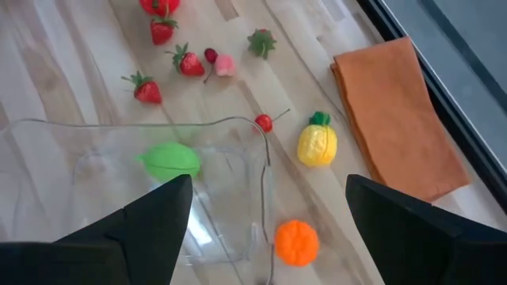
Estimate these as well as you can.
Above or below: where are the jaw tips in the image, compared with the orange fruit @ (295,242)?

Above

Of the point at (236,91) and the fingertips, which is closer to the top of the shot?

The point at (236,91)

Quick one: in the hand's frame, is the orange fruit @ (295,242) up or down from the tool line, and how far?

15.7 cm down

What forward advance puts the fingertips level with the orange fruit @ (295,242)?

14.2 cm

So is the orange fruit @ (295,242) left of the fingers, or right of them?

Right

